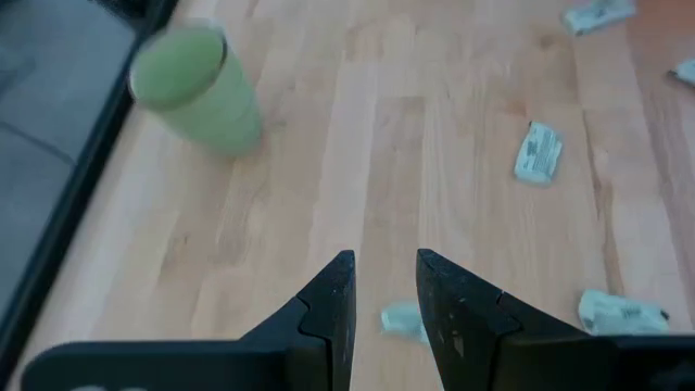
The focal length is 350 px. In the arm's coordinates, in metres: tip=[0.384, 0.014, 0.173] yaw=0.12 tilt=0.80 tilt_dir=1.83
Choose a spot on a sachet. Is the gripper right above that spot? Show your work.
Sachet: at (402, 319)
Spot straight below the gripper: (398, 321)
Error right in the image ≈ 0.002 m
Error up in the image ≈ 0.002 m
Image right, in the arm's axes = (cos(yaw), sin(yaw)) = (cos(0.12), sin(0.12)) = (0.993, 0.120)
Image up, in the arm's axes = (-sin(yaw), cos(yaw)) = (-0.120, 0.993)
Move = error right × image right + error up × image up = 0.002 × (0.993, 0.120) + 0.002 × (-0.120, 0.993) = (0.002, 0.002) m
Goal = tip + move = (0.384, 0.014) + (0.002, 0.002) = (0.386, 0.016) m
Length of the move = √(0.002² + 0.002²) = 0.003 m
Lined up (within 0.02 m)? 0.003 < 0.02, so yes
